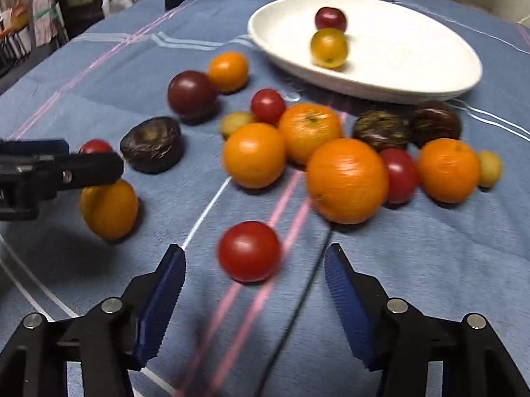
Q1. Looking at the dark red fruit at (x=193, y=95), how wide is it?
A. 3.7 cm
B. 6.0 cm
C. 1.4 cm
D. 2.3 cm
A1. A

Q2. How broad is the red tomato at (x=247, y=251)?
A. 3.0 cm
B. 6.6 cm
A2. A

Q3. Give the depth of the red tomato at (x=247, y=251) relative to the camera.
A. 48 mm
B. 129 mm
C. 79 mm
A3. B

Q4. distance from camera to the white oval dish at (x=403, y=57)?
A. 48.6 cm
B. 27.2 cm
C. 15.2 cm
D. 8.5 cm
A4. B

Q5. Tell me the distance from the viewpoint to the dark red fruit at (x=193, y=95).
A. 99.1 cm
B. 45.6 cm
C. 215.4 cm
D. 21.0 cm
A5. D

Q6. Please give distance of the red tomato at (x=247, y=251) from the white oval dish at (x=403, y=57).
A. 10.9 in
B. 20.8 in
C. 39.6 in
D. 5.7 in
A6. A

